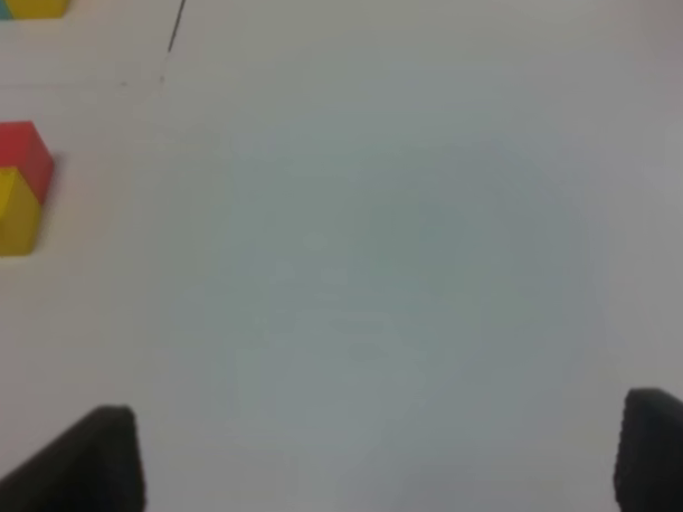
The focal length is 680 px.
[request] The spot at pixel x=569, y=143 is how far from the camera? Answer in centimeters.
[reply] 48.2
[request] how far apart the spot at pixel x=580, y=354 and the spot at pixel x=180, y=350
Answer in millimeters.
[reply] 227
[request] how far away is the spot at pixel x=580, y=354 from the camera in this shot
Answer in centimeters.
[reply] 38.4
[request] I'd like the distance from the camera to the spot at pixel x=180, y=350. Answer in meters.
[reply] 0.391
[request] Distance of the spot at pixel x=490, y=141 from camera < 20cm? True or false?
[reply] False.
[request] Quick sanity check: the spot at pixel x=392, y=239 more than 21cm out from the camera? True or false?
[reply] True.
